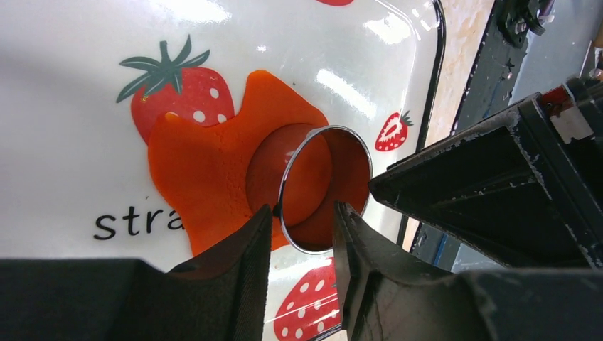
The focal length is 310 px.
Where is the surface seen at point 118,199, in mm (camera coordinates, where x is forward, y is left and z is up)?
(129, 80, -12)

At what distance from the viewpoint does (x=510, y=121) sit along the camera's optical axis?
10.4 cm

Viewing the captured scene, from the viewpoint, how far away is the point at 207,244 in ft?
0.53

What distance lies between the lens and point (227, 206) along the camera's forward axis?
0.537ft

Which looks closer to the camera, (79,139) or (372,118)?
(79,139)

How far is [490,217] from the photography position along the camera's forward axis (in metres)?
0.13

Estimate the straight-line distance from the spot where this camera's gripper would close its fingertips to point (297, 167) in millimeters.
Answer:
44

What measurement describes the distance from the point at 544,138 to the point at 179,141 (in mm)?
142

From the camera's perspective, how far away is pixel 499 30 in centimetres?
33.9

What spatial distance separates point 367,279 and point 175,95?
11.2 cm

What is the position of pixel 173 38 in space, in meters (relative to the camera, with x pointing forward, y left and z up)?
(0.129, 0.056, 0.056)

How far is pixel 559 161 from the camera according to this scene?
3.89 inches

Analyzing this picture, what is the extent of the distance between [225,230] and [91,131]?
7.9cm

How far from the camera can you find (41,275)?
33 millimetres

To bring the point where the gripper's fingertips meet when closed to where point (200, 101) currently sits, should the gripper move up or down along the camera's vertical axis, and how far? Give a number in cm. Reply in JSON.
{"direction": "up", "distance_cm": 5.2}

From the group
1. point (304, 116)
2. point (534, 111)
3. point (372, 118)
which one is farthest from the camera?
point (372, 118)

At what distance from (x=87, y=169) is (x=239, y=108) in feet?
0.23

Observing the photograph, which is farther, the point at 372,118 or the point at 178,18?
the point at 372,118

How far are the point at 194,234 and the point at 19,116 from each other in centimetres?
8.3

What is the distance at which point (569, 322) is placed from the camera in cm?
3.1

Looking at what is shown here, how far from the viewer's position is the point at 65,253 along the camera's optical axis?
0.12 m

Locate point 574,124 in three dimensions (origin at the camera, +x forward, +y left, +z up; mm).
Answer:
(92, -82, 14)

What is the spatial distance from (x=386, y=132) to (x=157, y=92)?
17.1 cm

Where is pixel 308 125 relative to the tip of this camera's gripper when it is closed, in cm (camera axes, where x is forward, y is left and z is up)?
(3.0, -0.1, 4.6)

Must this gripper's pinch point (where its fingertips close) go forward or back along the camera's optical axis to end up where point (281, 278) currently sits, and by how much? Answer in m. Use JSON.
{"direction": "forward", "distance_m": 0.056}

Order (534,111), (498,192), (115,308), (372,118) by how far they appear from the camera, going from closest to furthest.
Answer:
(115,308) < (534,111) < (498,192) < (372,118)

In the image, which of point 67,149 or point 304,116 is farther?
point 304,116
